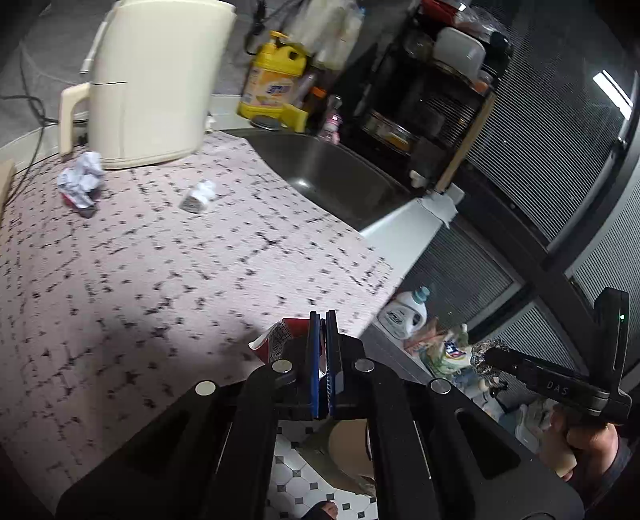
Do you have the steel sink in sight? Return JSON.
Answer:
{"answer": true}
Am I right that pixel (324, 81) is closer to the camera than the yellow detergent jug, or not? Return JSON.
Answer:
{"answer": false}
how far the patterned counter mat located at (160, 272) from pixel (421, 187)
In m, please. Return JSON.
Answer:
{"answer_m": 0.578}
